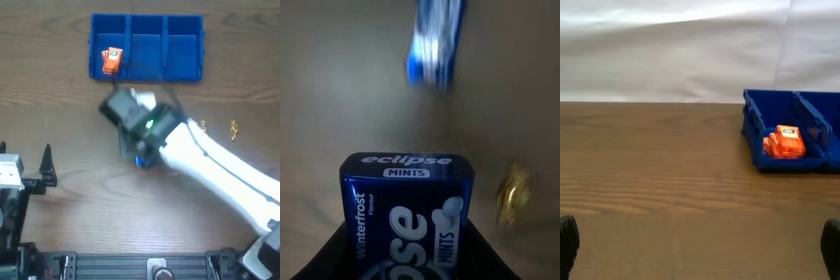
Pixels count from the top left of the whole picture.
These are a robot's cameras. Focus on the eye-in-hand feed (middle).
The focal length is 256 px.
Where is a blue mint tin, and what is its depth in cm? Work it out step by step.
Pixel: (408, 205)
Endpoints: (345, 216), (466, 216)
Size in the image = 466 - 345 = 121 px
Actual size ≈ 3.1 cm
Distance = focal length · actual size / size in the image = 256 · 3.1 / 121 = 6.6 cm
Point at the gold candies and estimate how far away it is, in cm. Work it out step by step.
Pixel: (513, 195)
Endpoints: (509, 223), (519, 163)
Size in the image = √((519 - 509)² + (223 - 163)²) = 61 px
Actual size ≈ 5.9 cm
Distance = focal length · actual size / size in the image = 256 · 5.9 / 61 = 24.8 cm
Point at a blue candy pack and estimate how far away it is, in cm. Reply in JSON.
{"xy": [436, 42], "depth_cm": 22.1}
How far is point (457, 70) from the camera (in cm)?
22.4
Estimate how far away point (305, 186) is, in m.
0.250
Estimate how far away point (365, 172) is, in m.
0.066
